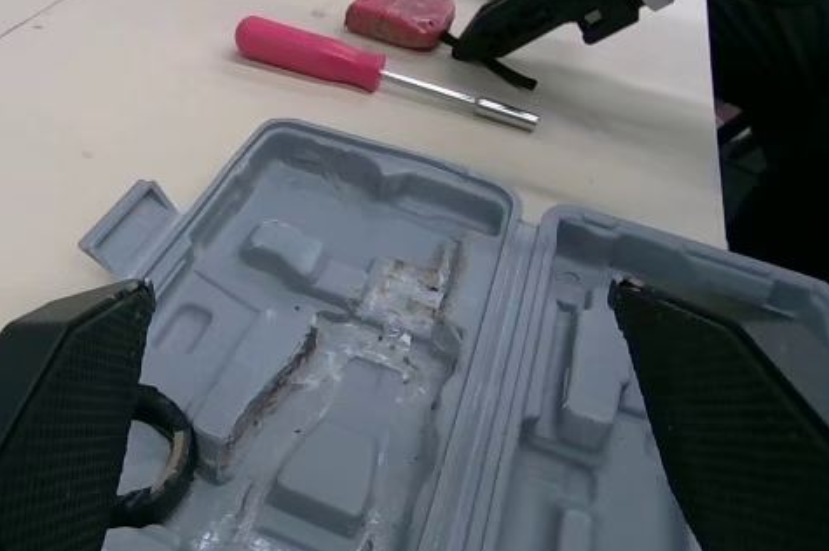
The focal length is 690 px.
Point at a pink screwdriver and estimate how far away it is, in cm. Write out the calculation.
Pixel: (273, 42)
Edges: (237, 32), (538, 121)
Apparent size = sqrt((538 - 237)**2 + (121 - 32)**2) = 314 px
Real size ~ 17.3 cm
Distance from the camera = focal length * real size / apparent size = 690 * 17.3 / 314 = 38.0 cm
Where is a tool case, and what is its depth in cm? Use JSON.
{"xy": [393, 360], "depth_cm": 23.8}
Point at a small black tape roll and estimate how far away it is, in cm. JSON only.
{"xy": [142, 508], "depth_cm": 18.2}
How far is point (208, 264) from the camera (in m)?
0.257
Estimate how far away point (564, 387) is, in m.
0.224
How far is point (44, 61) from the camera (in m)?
0.372
